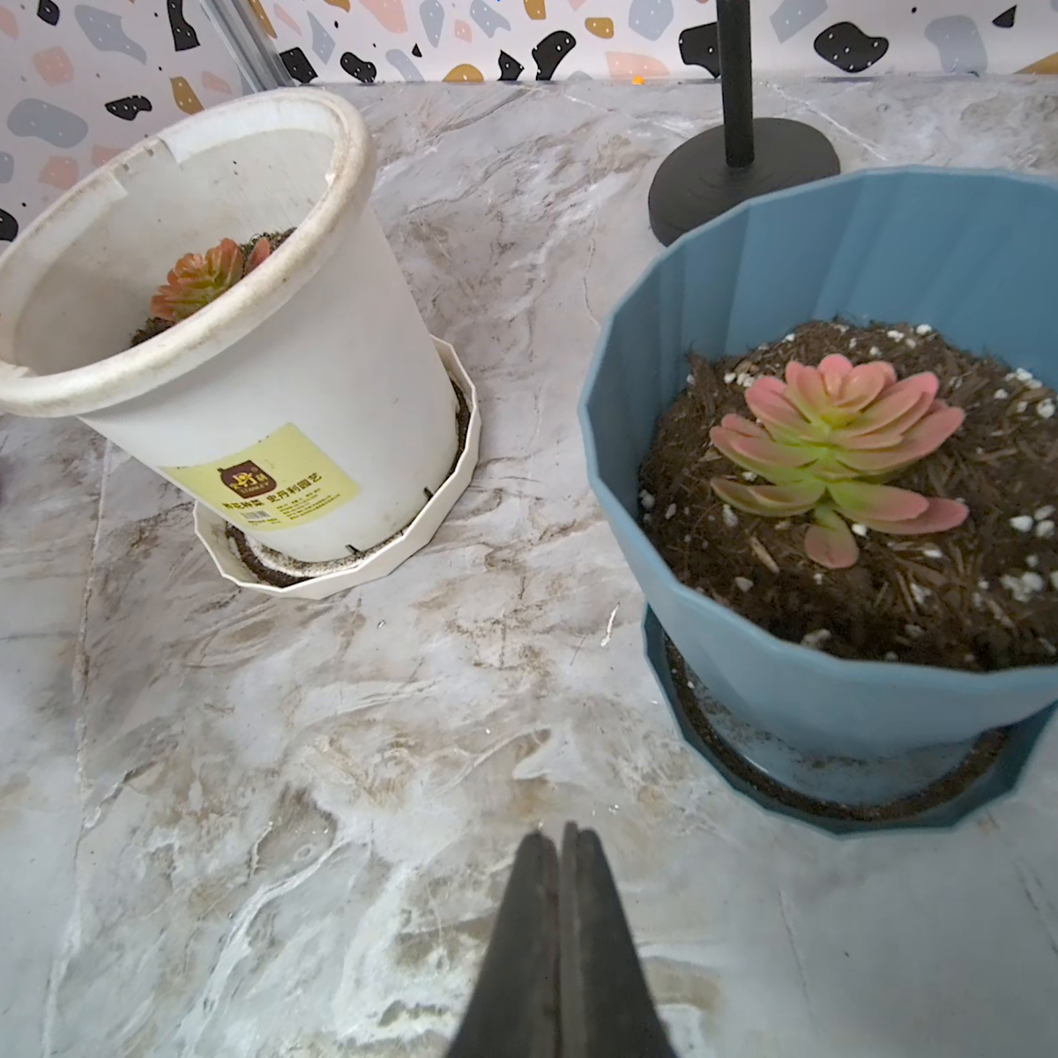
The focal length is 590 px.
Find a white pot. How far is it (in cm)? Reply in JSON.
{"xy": [289, 402], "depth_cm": 20.7}
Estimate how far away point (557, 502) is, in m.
0.289
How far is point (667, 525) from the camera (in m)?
0.169
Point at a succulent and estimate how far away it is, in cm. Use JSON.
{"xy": [848, 424], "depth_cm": 15.2}
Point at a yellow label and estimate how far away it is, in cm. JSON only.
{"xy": [271, 487], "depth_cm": 22.7}
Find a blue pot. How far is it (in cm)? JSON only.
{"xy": [1054, 280], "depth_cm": 15.3}
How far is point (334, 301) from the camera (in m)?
0.205
